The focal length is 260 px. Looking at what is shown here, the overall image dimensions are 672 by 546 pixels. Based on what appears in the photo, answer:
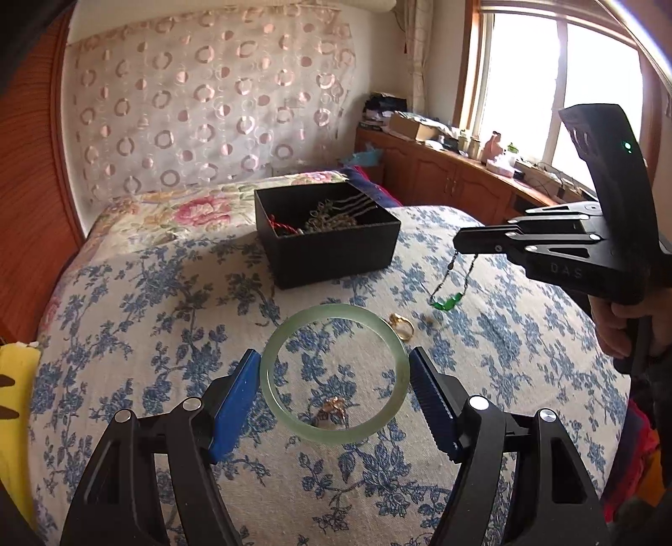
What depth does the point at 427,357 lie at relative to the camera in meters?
0.102

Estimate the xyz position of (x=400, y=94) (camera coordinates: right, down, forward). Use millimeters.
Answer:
(573, -1689, 1774)

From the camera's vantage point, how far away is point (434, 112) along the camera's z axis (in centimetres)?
166.5

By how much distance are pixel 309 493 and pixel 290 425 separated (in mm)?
59

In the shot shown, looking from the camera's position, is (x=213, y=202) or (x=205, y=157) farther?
(x=205, y=157)

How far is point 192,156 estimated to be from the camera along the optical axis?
1545 mm

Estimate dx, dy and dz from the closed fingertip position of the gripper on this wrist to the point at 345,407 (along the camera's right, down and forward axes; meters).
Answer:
(0.007, 0.046, 0.029)

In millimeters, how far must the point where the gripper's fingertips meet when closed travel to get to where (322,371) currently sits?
57

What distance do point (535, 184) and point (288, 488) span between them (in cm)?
175.3

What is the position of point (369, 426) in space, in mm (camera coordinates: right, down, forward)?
(15, 62, 103)

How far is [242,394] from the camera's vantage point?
3.46 inches

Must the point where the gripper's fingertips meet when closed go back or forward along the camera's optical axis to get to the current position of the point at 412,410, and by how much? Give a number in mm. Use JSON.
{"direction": "forward", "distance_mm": 29}

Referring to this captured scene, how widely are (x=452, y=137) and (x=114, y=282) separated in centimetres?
199.3

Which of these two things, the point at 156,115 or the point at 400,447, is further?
the point at 156,115

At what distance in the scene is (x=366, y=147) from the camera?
6.408 feet

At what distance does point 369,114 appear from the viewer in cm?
185.1

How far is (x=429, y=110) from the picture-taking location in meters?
1.694

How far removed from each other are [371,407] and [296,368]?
0.061 metres

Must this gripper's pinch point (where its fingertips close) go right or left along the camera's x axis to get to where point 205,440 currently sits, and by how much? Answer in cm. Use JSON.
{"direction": "left", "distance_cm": 3.8}

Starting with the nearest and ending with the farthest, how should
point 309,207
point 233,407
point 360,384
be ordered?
1. point 233,407
2. point 360,384
3. point 309,207

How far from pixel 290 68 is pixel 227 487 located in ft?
7.230

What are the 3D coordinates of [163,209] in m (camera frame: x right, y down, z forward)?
(-0.801, -0.353, 0.969)

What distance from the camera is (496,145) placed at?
118.2cm

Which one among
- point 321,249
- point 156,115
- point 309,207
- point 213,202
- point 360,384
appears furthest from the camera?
point 156,115

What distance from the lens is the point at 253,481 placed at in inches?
4.46

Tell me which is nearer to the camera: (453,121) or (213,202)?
(213,202)

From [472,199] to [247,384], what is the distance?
59.32 inches
